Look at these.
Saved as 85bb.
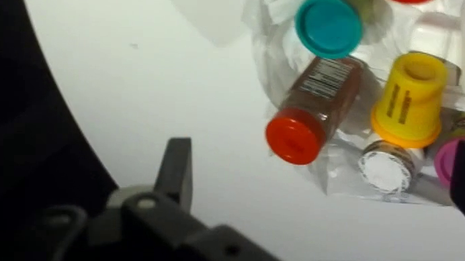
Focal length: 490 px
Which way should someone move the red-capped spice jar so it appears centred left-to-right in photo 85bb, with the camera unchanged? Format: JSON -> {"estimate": "left"}
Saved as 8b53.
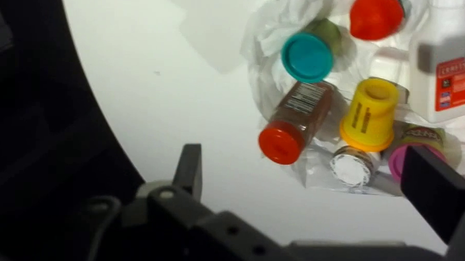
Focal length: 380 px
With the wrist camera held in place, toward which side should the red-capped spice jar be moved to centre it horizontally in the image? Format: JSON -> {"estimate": "left"}
